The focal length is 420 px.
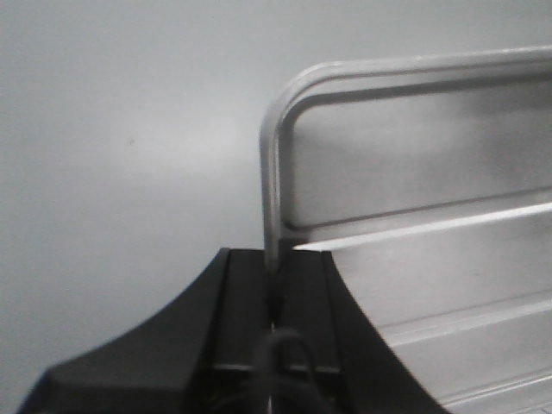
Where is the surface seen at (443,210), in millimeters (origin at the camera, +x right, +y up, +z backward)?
(80, -10, -191)

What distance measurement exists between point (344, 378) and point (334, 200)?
0.107m

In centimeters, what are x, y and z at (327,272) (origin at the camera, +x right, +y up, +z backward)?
(1.6, -2.2, -10.9)

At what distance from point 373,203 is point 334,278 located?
80 mm

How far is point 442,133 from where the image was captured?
180 millimetres

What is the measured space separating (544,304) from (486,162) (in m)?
0.087

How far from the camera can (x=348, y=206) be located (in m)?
0.175

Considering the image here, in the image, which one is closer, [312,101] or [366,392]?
[366,392]

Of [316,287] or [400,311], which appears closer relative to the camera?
[316,287]

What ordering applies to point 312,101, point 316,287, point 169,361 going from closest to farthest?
point 169,361, point 316,287, point 312,101

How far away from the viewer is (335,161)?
0.167 meters

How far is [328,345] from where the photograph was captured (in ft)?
0.258

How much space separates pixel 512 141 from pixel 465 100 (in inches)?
1.15

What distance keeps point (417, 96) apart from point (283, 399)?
0.475 ft

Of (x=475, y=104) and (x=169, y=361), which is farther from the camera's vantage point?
(x=475, y=104)

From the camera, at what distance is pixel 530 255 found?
21.2cm

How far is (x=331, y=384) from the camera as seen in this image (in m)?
0.072

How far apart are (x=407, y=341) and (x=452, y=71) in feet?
0.424

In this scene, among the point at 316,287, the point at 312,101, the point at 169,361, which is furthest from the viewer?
the point at 312,101

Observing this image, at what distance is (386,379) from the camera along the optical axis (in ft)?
0.227

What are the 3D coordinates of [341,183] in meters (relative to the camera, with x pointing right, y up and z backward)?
(0.030, 0.002, -0.170)

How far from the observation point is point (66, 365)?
62mm

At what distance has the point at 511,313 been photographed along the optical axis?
21.4 centimetres
